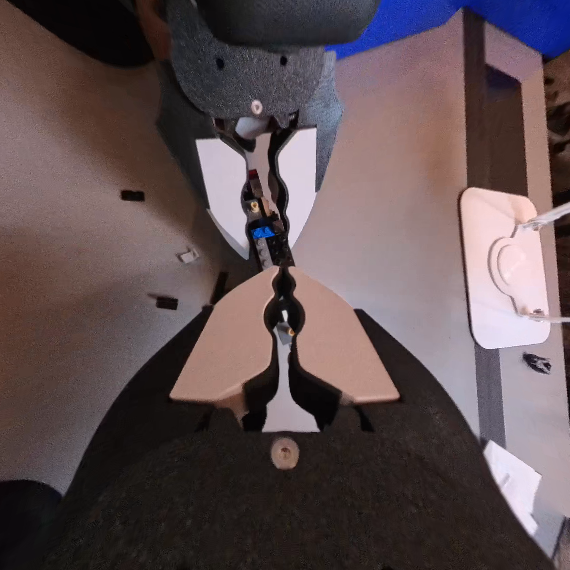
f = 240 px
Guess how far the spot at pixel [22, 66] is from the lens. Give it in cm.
about 19.2 centimetres

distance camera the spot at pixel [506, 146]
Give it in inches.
about 15.0 inches

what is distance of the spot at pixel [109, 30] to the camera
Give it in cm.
about 20.1 centimetres

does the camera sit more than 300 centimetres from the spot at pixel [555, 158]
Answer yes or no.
no

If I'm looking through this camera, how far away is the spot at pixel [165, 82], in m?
about 0.111 metres

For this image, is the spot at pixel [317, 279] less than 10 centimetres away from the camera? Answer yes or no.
no

